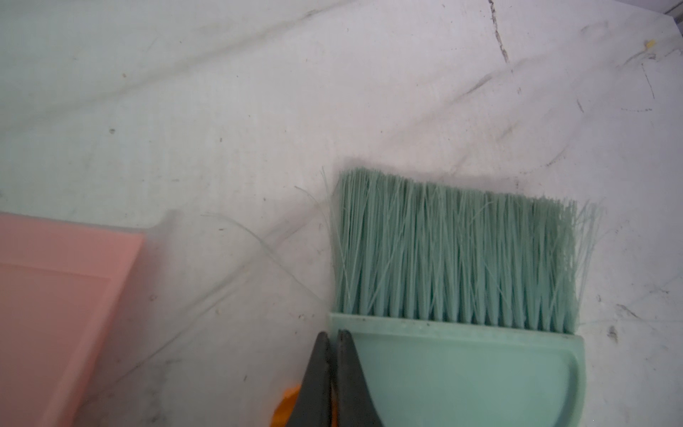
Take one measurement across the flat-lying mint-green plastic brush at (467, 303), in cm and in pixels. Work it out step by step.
Physical size ≈ 11.9 cm
Edges: (336, 295), (577, 311)
Size in pixels = √((577 − 336)² + (311 − 295)²) = 242 px
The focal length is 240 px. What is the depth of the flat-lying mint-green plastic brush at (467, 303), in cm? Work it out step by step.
Depth = focal length × physical size ÷ size in pixels = 240 × 11.9 ÷ 242 = 11.8 cm
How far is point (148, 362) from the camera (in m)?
0.087
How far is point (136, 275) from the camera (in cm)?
9.2
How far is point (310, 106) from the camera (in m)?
0.128
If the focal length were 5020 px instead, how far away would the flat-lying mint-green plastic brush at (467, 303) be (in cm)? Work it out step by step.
Depth = focal length × physical size ÷ size in pixels = 5020 × 11.9 ÷ 242 = 246.9 cm
